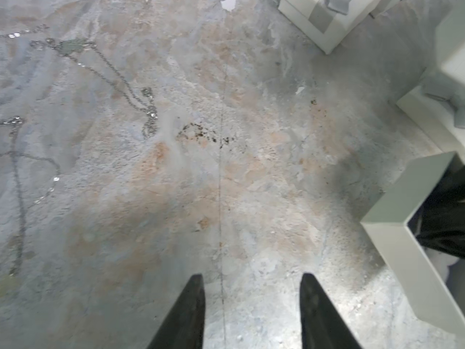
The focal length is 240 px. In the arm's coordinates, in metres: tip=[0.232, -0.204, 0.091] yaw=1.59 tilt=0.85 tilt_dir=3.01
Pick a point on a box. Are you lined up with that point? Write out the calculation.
Box: at (326, 26)
Spot straight below the gripper: (230, 264)
Gap right in the image ≈ 0.083 m
Gap up in the image ≈ 0.192 m
Image right, in the arm's axes = (cos(yaw), sin(yaw)) = (cos(1.59), sin(1.59)) = (-0.019, 1.000)
Image up, in the arm's axes = (-sin(yaw), cos(yaw)) = (-1.000, -0.019)
Move = gap right · image right + gap up · image up = 0.083 · (-0.019, 1.000) + 0.192 · (-1.000, -0.019) = (-0.194, 0.079) m
Target = tip + move = (0.232, -0.204) + (-0.194, 0.079) = (0.038, -0.125) m
Length of the move = √((-0.194)² + 0.079²) = 0.209 m
Lined up (within 0.02 m)? 0.209 ≥ 0.02, so no
